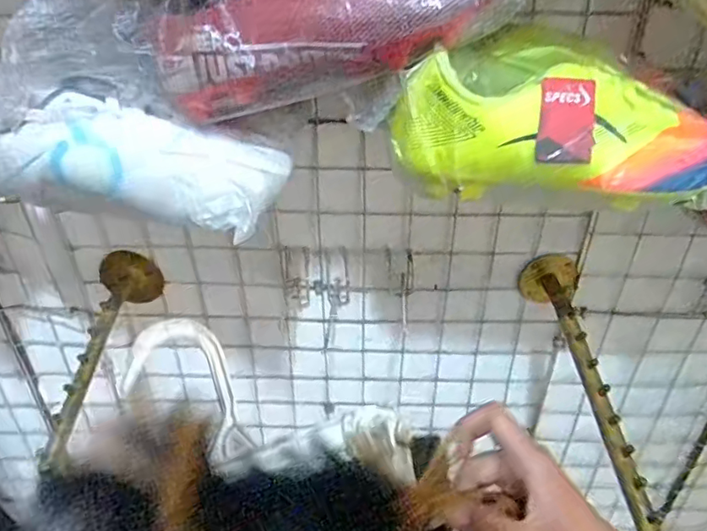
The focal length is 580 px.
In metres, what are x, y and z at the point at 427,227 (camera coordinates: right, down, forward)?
(0.084, -0.042, 0.648)

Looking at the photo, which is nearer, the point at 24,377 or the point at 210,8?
the point at 210,8

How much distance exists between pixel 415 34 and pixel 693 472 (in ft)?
2.813

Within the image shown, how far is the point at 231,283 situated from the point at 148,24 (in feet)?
1.208

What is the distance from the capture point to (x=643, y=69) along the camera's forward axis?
0.487 m

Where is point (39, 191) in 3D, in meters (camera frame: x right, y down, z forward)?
(-0.228, -0.054, 0.425)

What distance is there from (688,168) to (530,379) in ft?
1.439

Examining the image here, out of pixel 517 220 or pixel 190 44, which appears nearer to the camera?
pixel 190 44

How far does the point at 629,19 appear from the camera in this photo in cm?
49.8

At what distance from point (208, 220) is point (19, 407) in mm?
625

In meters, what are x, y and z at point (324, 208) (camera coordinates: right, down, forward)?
(-0.031, -0.063, 0.639)

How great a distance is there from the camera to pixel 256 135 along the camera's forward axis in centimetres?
46.0

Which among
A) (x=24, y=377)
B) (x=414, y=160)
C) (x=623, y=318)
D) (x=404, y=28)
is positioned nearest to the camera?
(x=404, y=28)

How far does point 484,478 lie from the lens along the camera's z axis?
0.371 metres

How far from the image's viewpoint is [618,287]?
2.255ft

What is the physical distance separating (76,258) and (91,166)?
0.323m

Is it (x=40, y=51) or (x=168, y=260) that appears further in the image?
(x=168, y=260)

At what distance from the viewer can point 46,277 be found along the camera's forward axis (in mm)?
677

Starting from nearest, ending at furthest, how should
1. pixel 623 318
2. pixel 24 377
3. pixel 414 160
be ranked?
pixel 414 160, pixel 623 318, pixel 24 377

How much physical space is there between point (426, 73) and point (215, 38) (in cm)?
14.0

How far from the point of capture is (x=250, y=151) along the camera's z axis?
44.1cm

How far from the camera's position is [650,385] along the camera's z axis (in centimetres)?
78.1

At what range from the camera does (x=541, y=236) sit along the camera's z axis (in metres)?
0.652
